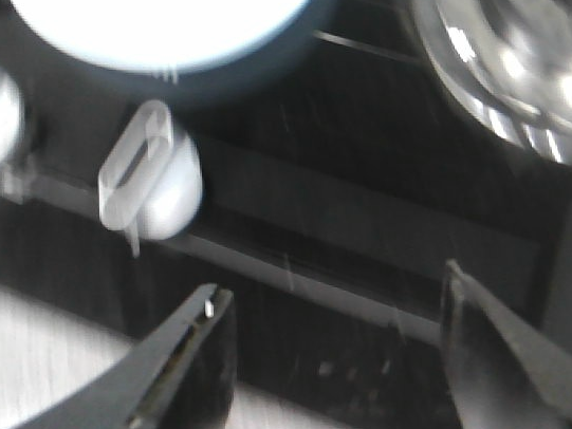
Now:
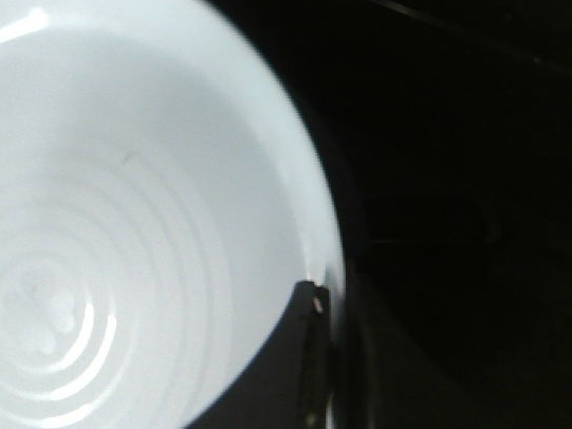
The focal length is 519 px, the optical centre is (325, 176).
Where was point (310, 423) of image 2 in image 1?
on the gripper
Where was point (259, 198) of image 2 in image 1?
out of view
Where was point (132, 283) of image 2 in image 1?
out of view
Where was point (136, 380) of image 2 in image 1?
[218, 18]
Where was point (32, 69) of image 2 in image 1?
out of view
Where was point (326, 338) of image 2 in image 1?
on the gripper
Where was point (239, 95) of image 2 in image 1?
out of view
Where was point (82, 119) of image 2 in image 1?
out of view
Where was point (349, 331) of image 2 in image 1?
on the gripper
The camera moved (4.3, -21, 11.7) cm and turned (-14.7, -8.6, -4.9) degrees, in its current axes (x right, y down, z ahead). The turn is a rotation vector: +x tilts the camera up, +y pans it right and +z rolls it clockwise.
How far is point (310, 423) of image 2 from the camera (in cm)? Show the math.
Match in image 1: it moves with the camera, so can't triangulate
Estimated depth ≈ 6.5 cm
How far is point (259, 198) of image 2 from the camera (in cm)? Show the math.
Match in image 1: out of view, so can't triangulate
Estimated depth ≈ 12.9 cm
